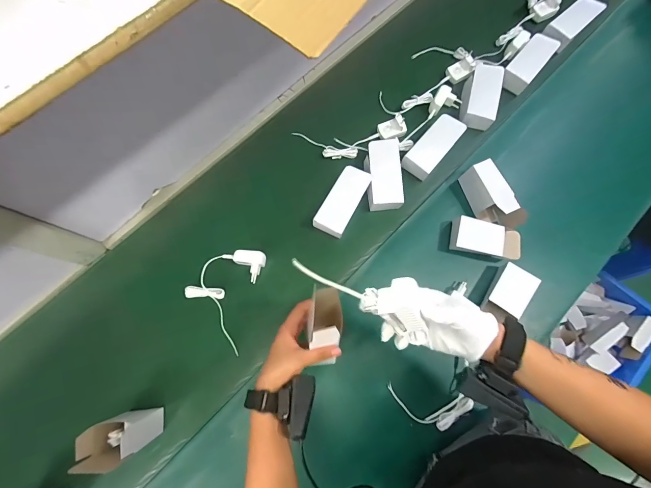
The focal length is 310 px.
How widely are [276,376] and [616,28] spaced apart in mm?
1281

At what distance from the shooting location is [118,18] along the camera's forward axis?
0.765 ft

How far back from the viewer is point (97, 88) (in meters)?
0.44

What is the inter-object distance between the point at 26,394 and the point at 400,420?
918 millimetres

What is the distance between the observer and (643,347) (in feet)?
3.13

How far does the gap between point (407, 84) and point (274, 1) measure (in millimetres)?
881

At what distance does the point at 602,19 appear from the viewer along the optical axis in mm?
839

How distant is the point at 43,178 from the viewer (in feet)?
1.39

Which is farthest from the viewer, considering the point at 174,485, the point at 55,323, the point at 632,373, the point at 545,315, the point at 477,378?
the point at 632,373

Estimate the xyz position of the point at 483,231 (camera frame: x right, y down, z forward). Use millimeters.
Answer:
(312, -25, 605)

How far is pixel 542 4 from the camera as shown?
0.79 metres

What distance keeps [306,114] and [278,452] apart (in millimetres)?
720

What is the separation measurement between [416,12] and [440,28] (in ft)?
0.28

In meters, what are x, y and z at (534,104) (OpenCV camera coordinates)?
(0.518, -0.345, 0.756)

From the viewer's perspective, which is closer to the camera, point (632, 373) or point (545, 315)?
point (545, 315)

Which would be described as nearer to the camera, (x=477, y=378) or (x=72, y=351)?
(x=477, y=378)

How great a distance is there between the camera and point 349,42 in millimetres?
766

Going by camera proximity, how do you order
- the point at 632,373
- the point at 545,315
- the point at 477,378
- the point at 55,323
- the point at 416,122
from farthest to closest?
the point at 632,373, the point at 55,323, the point at 416,122, the point at 545,315, the point at 477,378

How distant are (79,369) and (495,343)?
1021mm

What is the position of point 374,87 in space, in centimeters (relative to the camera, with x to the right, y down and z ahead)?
(16.8, -53.3, 104.2)

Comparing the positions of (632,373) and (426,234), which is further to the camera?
(632,373)

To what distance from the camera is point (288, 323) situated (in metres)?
0.45

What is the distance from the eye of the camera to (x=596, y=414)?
323mm
